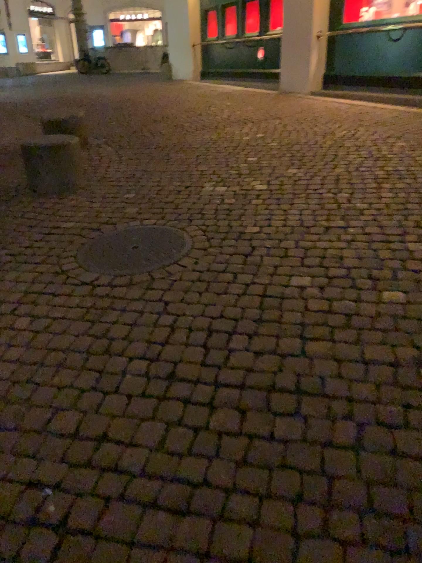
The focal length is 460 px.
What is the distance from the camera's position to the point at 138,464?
149cm

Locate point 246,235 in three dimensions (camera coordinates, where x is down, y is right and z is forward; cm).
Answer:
(-25, 23, 295)

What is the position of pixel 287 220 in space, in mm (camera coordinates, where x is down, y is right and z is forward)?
(-371, 522, 3111)

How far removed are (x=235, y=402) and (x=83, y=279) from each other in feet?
4.27

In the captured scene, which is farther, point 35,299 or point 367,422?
point 35,299

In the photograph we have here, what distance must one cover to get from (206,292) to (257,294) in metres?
0.26

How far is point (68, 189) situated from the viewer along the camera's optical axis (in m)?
4.02

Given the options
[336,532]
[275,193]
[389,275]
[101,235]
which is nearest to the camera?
[336,532]

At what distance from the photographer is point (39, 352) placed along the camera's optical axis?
6.81 ft

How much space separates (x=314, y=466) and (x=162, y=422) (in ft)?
1.76

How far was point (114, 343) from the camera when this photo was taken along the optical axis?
2.08 m

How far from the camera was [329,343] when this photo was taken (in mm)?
1934

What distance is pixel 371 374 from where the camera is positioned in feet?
5.76

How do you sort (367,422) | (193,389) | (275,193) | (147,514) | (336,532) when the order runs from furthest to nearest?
(275,193) → (193,389) → (367,422) → (147,514) → (336,532)

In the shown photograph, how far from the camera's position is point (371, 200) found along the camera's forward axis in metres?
3.31

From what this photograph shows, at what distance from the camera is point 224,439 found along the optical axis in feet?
5.06

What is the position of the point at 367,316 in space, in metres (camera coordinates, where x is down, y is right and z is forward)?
(0.18, 0.70, 2.07)

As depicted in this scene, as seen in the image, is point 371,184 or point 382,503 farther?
point 371,184

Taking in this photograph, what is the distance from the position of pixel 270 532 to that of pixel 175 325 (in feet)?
3.51

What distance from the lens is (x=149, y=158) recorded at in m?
4.73

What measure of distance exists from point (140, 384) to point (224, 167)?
2.86 metres

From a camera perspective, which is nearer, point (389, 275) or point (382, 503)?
point (382, 503)

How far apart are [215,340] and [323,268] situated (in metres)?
0.81
